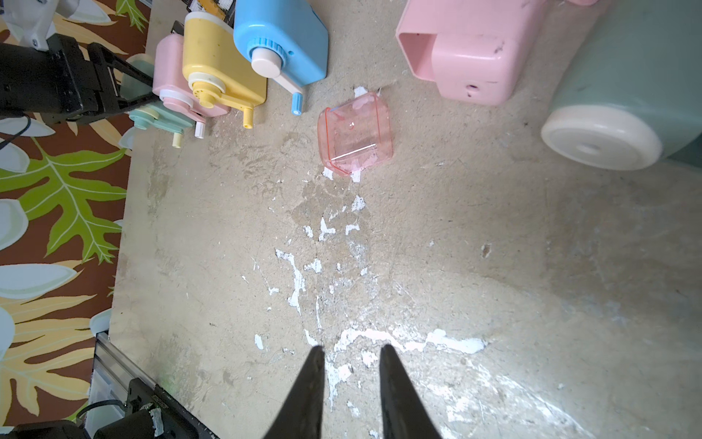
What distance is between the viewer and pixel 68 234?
1.610 feet

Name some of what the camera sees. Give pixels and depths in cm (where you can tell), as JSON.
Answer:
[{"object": "clear pink tray", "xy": [354, 133]}, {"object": "pink pencil sharpener", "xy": [471, 56], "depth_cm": 14.3}]

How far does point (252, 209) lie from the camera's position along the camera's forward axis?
31.0 cm

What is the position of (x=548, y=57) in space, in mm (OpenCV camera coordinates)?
(136, -103, 168)

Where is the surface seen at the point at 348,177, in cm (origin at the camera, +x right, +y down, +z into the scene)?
(0.0, -3.8, 24.1)

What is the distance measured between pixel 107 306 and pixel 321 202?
0.62 m

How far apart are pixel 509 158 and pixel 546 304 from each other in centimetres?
9.3

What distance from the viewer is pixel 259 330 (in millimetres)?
287

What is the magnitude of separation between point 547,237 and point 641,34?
0.10 metres

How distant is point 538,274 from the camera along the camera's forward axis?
16.0 cm

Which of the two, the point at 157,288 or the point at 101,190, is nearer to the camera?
the point at 157,288

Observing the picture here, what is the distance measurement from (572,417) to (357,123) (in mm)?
252

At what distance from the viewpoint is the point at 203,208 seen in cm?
36.7

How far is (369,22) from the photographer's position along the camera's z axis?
0.24 meters

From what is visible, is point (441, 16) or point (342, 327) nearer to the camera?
point (441, 16)

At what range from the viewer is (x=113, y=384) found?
1.557 ft

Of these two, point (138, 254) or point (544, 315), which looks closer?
point (544, 315)

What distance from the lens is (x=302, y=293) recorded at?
259 millimetres
